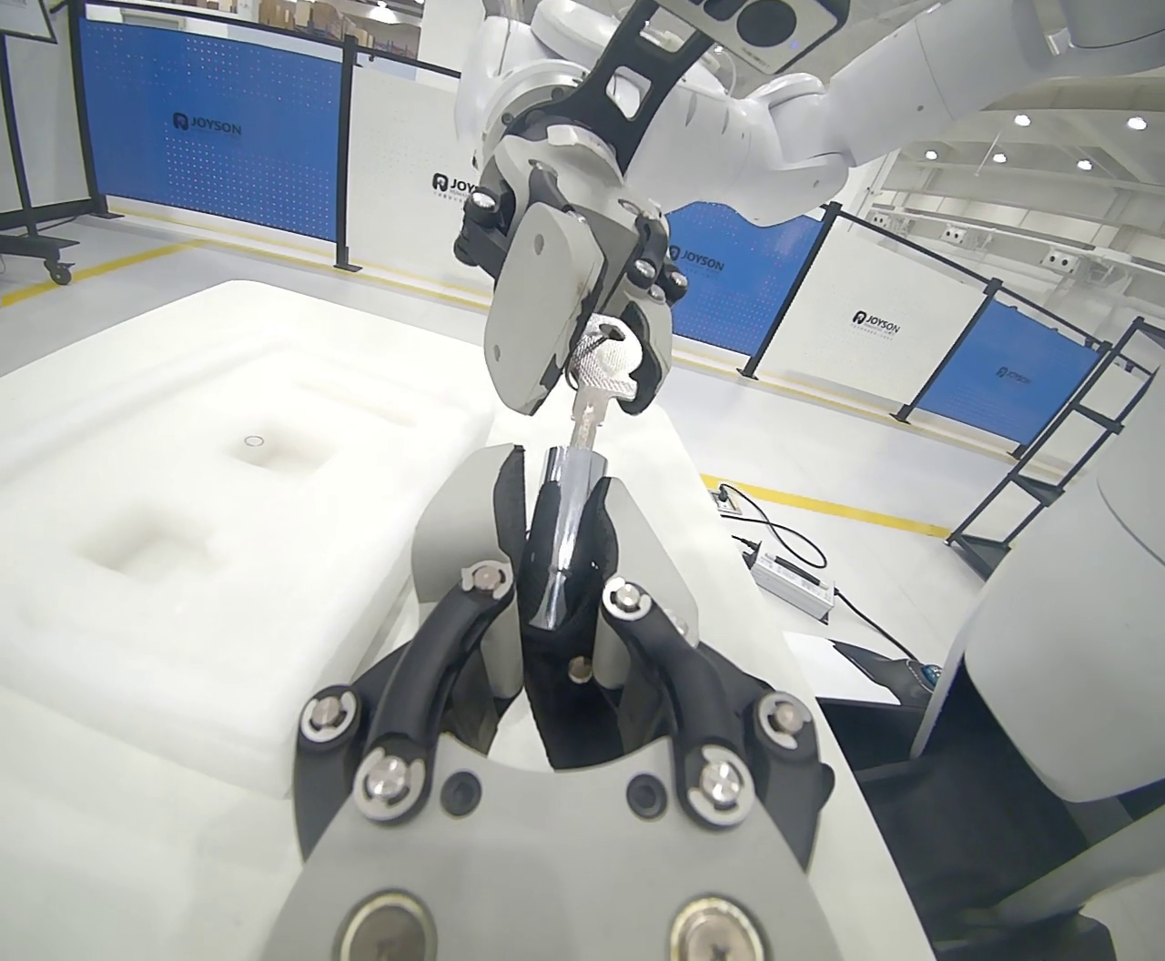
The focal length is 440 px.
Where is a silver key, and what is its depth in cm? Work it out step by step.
Pixel: (604, 359)
Edge pixels: (575, 379), (636, 388)
Apparent span = sqrt((636 - 575)^2 + (388 - 379)^2) = 62 px
Actual span ≈ 1.9 cm
Depth = focal length * actual span / apparent span = 440 * 1.9 / 62 = 13.5 cm
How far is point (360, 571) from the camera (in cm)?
21.3
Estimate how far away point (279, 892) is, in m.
0.137
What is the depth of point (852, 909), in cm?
18.4
